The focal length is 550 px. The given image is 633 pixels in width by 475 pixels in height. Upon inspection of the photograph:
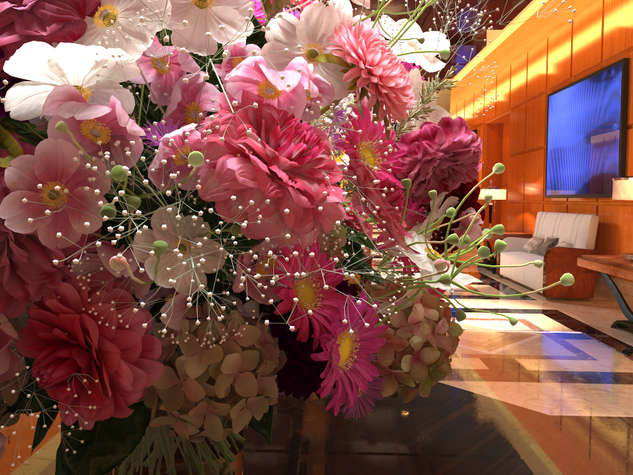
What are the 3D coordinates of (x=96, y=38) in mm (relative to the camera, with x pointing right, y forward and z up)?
(-145, 361, 116)

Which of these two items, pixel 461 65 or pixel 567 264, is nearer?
pixel 567 264

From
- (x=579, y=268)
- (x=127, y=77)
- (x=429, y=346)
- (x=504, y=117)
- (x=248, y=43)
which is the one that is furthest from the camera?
(x=504, y=117)

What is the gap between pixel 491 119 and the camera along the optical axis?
10646 mm

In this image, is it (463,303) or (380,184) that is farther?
(463,303)

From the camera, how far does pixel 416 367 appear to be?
0.49 metres

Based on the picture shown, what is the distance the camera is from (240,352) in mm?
405

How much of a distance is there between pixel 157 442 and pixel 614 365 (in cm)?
93

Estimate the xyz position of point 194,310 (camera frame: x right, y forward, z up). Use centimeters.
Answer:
(-9, 42, -7)

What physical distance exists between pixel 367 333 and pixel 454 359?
75 cm

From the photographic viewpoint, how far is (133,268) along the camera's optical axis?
0.37 m

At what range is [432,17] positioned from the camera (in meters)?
6.63

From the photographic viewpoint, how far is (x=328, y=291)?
0.45 metres

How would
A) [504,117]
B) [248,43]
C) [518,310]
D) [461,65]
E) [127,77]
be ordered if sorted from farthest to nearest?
[504,117] > [461,65] > [518,310] > [248,43] > [127,77]

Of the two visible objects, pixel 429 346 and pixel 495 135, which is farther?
pixel 495 135

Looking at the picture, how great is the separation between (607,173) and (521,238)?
1770mm

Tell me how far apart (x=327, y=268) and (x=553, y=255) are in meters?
6.01

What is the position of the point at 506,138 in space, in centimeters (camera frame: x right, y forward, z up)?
(374, 1079, 151)

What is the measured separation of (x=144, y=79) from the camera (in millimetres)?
406

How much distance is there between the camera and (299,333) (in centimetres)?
41

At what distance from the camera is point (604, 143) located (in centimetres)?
609

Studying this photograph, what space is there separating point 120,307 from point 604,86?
22.3ft

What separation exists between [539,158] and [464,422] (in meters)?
8.01
